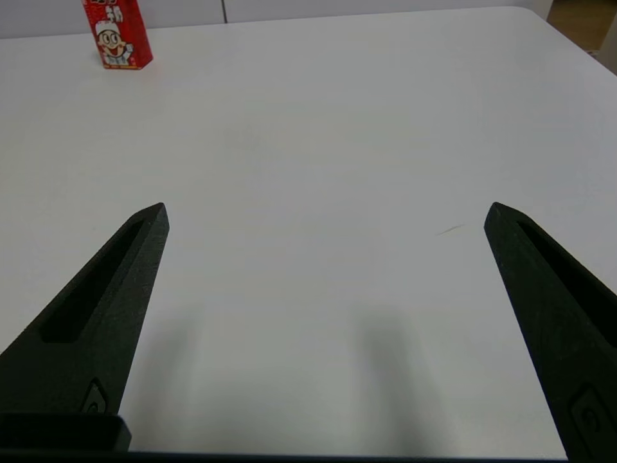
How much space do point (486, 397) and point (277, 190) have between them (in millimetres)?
181

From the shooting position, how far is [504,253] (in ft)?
0.364

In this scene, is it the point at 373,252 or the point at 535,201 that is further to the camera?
the point at 535,201

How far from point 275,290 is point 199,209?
90 millimetres

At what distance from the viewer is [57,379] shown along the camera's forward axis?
0.212 ft

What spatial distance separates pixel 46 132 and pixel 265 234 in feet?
0.829

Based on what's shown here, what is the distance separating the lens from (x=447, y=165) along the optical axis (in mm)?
311

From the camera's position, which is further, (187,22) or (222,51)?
(187,22)

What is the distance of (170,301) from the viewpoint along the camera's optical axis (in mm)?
227

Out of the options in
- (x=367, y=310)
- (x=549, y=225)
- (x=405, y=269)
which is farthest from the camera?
(x=549, y=225)

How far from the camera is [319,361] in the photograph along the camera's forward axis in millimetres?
200

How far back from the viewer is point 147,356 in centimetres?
20.3

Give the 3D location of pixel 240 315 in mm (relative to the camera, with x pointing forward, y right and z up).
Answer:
(220, -36, -45)

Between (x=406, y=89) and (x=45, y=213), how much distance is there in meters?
0.326

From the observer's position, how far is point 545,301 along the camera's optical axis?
9.0 centimetres

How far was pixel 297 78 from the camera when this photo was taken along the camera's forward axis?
0.427 meters

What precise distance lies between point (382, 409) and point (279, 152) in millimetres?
211

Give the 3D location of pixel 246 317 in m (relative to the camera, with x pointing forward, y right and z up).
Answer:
(0.218, -0.033, -0.046)

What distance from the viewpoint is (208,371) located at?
19.7 centimetres

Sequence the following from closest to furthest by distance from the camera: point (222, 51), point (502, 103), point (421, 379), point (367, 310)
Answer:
point (421, 379) < point (367, 310) < point (502, 103) < point (222, 51)

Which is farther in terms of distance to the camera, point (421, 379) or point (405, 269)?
point (405, 269)

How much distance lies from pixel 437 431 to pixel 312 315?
7.8 centimetres

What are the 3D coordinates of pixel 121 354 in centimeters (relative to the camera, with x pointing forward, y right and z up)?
(8.7, -4.0, -2.6)
